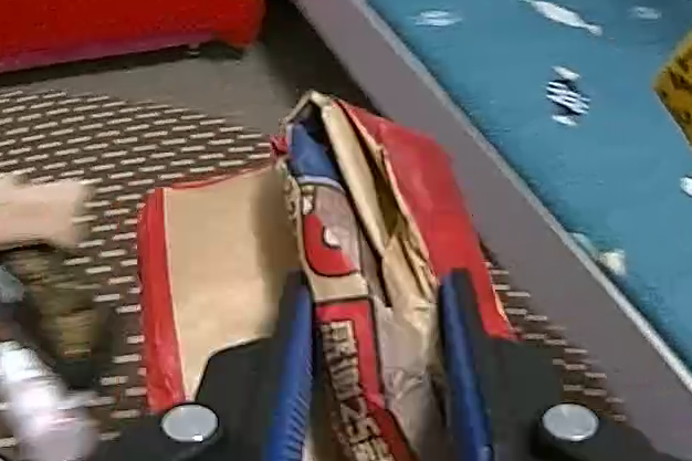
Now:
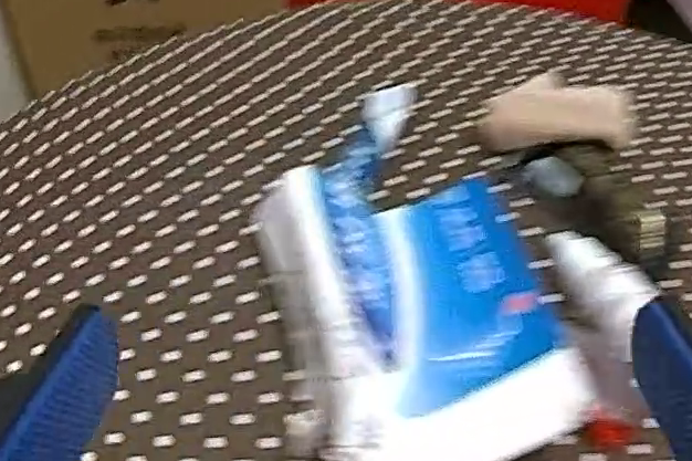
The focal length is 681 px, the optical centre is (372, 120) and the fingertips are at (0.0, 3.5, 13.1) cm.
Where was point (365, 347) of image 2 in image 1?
out of view
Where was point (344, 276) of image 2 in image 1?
out of view
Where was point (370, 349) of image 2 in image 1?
out of view
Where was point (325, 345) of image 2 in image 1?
out of view
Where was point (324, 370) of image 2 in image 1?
out of view
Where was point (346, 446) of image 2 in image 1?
out of view
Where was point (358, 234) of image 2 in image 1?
out of view
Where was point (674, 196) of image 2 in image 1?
[129, 283]
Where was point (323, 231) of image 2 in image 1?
out of view
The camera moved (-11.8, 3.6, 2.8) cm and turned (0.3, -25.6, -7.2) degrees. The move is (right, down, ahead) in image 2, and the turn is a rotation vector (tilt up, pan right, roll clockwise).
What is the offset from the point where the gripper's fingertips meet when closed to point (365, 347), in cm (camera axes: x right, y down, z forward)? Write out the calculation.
Same point in image 1: out of view, so can't triangulate
Estimated depth: about 19.8 cm
Right of the camera: about -0.2 cm
Down from the camera: about 6.9 cm
Offset = (right, down, depth) - fingertips = (-0.2, 6.9, 19.8) - (0.0, 3.5, 13.1) = (-0.2, 3.4, 6.7) cm
Between the fingers? no
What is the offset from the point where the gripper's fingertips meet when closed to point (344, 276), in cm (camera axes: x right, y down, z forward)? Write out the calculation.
Same point in image 1: out of view, so can't triangulate
Estimated depth: about 21.5 cm
Right of the camera = (x - centre x) * depth / focal length = (344 - 372) * 21.5 / 681 = -0.9 cm
Down from the camera = (y - centre y) * depth / focal length = (276 - 120) * 21.5 / 681 = 4.9 cm
Offset = (right, down, depth) - fingertips = (-0.9, 4.9, 21.5) - (0.0, 3.5, 13.1) = (-0.9, 1.4, 8.4) cm
Between the fingers? no
